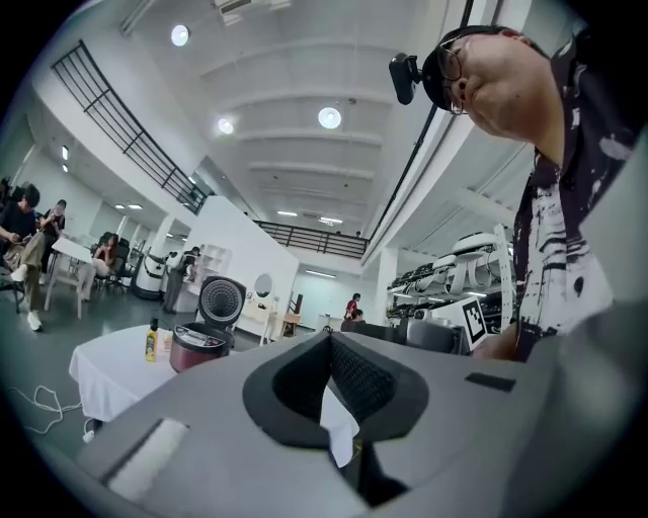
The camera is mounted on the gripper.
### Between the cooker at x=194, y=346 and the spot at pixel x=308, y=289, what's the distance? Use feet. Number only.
19

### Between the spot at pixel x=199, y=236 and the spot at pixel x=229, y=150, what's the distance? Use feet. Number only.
12

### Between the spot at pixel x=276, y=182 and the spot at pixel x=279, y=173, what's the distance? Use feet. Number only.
2

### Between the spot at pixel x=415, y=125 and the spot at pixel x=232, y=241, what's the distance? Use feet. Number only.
19

